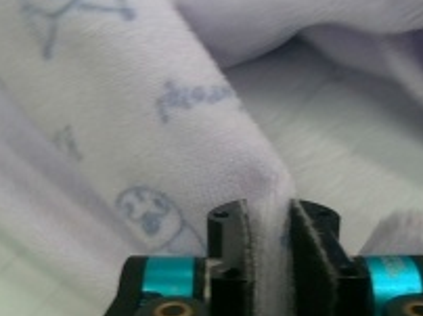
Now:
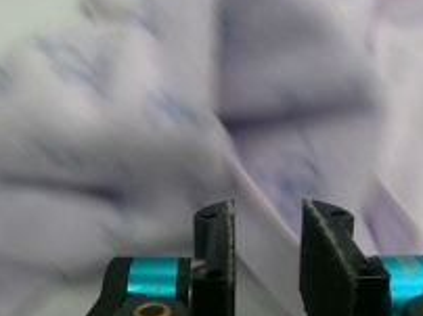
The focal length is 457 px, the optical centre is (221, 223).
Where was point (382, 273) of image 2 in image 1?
on the gripper
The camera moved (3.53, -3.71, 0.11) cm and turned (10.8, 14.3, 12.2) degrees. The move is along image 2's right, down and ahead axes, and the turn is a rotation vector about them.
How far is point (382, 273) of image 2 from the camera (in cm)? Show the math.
Same point in image 1: it moves with the camera, so can't triangulate
Estimated depth ≈ 7.5 cm
